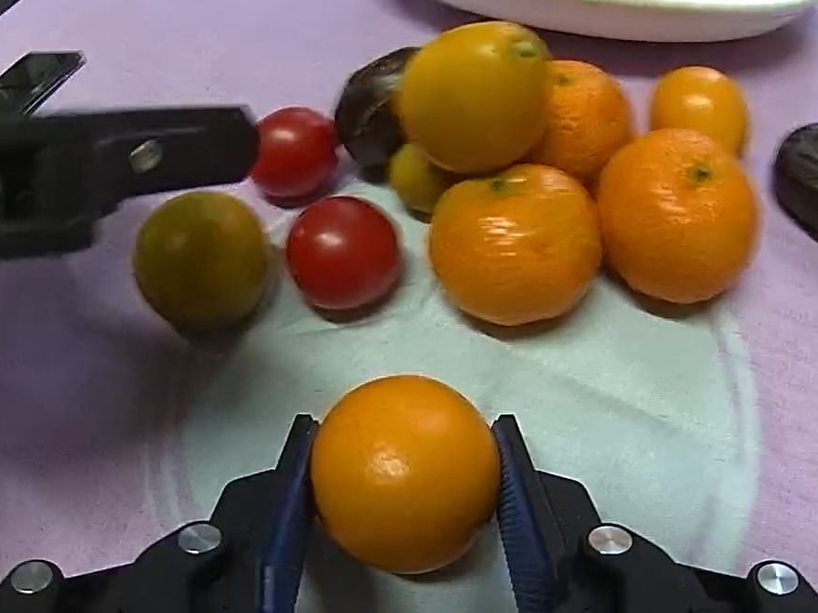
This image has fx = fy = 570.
The red tomato near 344,243: how wide? Use cm. A rough figure will do. Format: JSON

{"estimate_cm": 3}

From where this photo was taken, how far away is the red tomato near 344,243? Use cm. A rough figure will do. Format: JSON

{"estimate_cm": 14}

